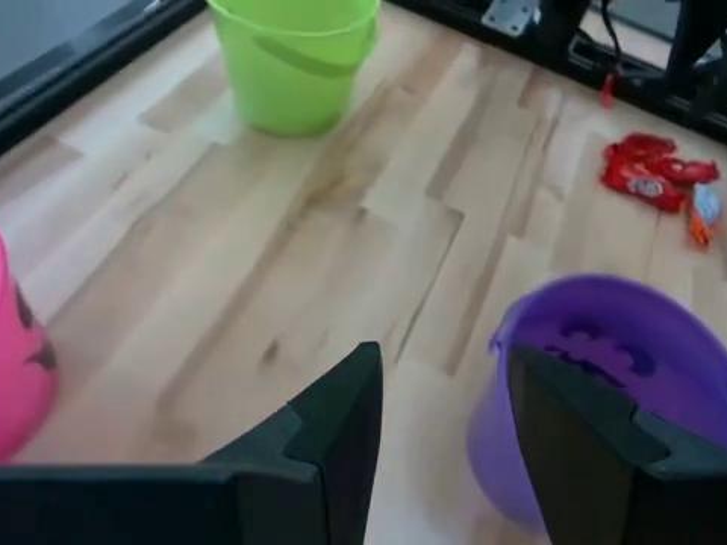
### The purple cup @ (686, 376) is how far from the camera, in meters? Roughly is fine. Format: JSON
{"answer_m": 0.28}

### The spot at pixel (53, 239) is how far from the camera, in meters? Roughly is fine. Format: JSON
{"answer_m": 0.38}

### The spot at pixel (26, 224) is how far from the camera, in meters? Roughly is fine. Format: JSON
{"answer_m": 0.39}

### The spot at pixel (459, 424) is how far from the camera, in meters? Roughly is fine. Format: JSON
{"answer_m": 0.34}

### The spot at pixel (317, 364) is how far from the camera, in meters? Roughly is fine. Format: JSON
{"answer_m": 0.35}

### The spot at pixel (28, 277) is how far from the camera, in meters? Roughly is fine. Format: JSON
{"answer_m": 0.36}

